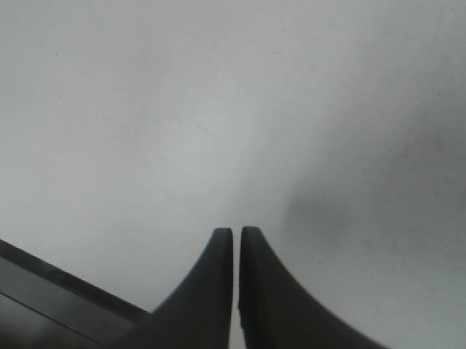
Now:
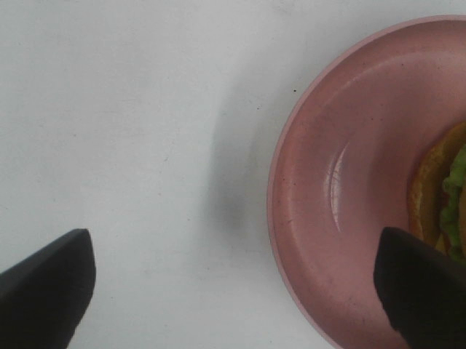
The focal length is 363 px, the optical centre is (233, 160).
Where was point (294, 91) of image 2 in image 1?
out of view
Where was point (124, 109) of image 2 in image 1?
[384, 47]
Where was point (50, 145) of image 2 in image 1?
[284, 81]
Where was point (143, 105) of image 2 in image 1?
[411, 45]
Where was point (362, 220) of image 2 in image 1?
out of view
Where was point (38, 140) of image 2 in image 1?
[272, 73]
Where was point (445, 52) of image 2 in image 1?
out of view
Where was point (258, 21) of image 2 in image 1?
out of view
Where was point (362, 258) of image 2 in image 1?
out of view
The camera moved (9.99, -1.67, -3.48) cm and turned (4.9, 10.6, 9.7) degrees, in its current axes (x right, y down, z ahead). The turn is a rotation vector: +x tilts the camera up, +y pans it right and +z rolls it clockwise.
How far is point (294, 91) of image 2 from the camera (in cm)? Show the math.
Same point in image 1: out of view, so can't triangulate
Depth ~ 23.4 cm
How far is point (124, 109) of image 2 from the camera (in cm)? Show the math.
Same point in image 1: (384, 47)
Lens distortion: small
Without the rotation = (384, 47) rotated by (-4.9, -10.6, -9.7) degrees = (291, 69)
Shift in x = 291 - 124 = 167 px
Pixels from centre = 291 - 233 = 58 px
Depth = (focal length * move right - pixels from centre * move ahead) / shift = (363 * 9.99 - 58 * (-3.48)) / 167 = (3626.37 - (-201.84)) / 167 = 3828.21 / 167 = 22.9 cm
